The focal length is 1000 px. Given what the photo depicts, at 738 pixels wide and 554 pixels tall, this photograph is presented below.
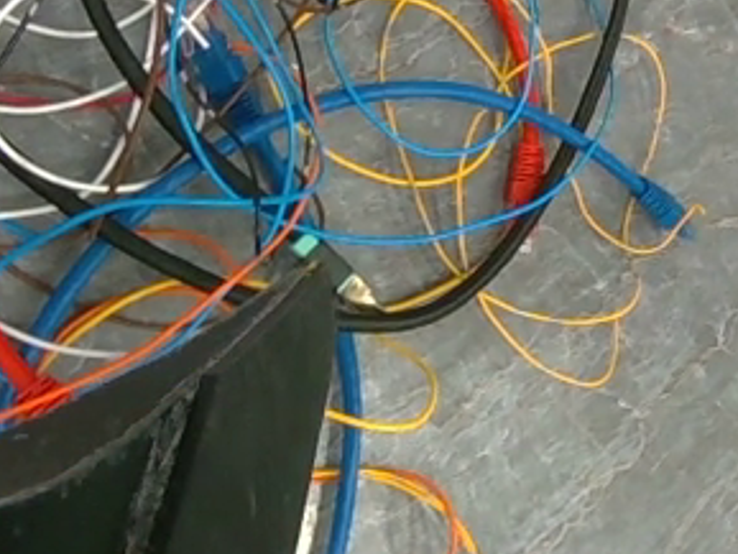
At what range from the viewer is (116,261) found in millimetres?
318

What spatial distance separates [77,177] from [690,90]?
0.248 m

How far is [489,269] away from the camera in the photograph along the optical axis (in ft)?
1.145

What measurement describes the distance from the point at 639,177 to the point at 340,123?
0.385 ft

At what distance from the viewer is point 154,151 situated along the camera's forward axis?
32.6cm

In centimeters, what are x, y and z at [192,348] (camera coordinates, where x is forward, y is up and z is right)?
(11.5, -0.7, -1.9)

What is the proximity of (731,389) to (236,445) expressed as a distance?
346mm

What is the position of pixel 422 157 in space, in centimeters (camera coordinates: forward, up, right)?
(36.0, 4.3, 2.0)

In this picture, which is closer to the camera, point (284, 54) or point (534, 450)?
point (284, 54)

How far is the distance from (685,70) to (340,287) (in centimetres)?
18.9

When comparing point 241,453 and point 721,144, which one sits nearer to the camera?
point 241,453

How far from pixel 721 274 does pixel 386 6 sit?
7.13 inches

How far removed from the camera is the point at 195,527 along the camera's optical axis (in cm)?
9.7

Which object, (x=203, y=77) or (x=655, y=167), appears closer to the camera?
(x=203, y=77)

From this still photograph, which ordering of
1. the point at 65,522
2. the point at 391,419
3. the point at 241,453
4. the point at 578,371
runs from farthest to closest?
the point at 578,371
the point at 391,419
the point at 241,453
the point at 65,522

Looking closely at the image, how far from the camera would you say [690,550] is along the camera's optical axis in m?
0.397

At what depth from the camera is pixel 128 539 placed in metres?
0.084

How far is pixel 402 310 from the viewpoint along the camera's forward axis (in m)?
0.338

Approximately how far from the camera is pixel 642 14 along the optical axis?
0.405m

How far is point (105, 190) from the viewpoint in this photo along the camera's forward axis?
30.5cm

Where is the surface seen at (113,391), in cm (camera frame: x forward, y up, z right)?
(10.3, -1.1, -2.4)

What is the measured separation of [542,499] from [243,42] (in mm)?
194

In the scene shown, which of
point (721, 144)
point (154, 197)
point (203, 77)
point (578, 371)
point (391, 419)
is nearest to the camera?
point (154, 197)
